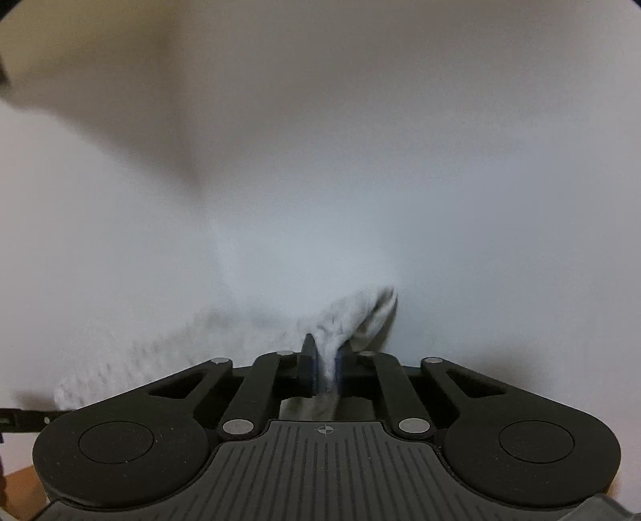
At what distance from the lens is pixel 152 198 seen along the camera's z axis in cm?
24.9

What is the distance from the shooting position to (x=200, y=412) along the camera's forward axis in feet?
0.207

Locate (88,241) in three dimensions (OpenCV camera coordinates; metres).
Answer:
(-0.232, -0.030, 0.220)

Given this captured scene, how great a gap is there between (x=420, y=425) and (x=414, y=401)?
0.010m

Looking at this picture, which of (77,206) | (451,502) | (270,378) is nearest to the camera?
(451,502)

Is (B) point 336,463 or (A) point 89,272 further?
(A) point 89,272

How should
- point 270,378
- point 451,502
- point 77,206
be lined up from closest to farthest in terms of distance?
point 451,502 → point 270,378 → point 77,206

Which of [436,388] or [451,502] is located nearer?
[451,502]

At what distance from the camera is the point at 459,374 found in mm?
80

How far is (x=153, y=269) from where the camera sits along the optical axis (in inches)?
10.37

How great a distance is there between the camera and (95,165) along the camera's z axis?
21.0 centimetres

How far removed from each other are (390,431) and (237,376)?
49 millimetres

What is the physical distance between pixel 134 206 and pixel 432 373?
0.288 metres

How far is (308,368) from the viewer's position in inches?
3.77

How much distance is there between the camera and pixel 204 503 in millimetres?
35

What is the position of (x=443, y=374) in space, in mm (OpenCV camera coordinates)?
(34, 30, 80)

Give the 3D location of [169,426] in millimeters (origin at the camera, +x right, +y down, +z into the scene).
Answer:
(-35, 34, 53)

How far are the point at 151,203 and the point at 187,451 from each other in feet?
0.887

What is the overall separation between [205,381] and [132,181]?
252 mm

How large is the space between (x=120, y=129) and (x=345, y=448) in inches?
12.28

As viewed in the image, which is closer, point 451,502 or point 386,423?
point 451,502

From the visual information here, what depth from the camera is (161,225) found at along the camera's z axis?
26.1 centimetres

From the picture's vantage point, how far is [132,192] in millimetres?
237
